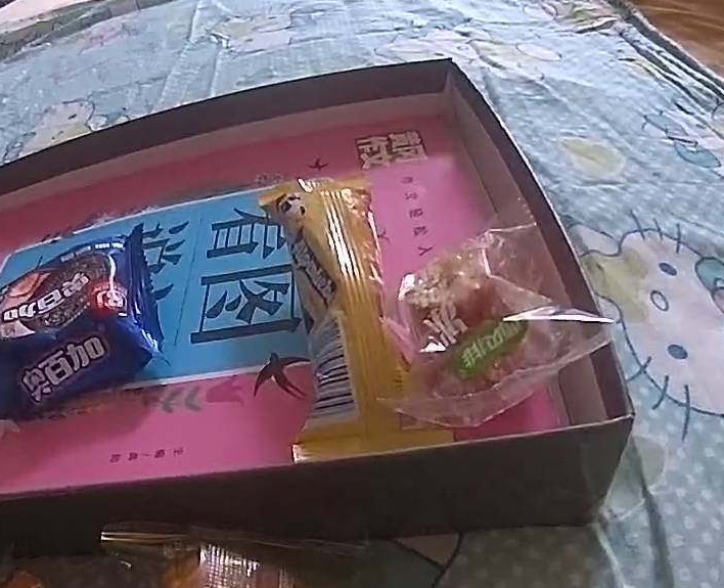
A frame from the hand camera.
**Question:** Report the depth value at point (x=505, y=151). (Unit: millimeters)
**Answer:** Approx. 233 mm

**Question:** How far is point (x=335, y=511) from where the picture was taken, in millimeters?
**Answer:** Approx. 140 mm

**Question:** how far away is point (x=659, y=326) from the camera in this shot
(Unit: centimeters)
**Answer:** Approx. 19.8 cm

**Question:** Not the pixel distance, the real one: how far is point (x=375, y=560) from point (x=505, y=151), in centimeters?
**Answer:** Approx. 15.8 cm

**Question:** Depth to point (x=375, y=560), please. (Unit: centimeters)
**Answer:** Approx. 14.5 cm

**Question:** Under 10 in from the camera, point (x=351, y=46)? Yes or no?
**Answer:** No

